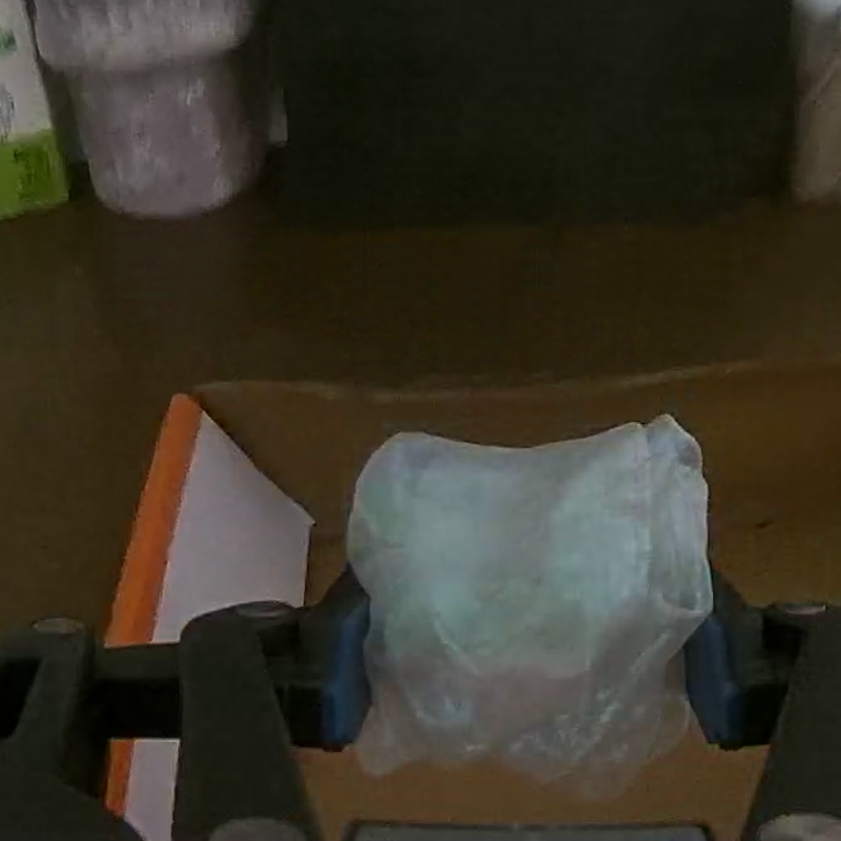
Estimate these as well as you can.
Query: Estimate the plastic bag near x=539, y=586's real width, not how big it looks in the image. I need it in centimetres. Digits only.
Result: 4
Query: quick check: the cardboard box near x=796, y=439 or the plastic bag near x=539, y=586 closer to cam?
Result: plastic bag
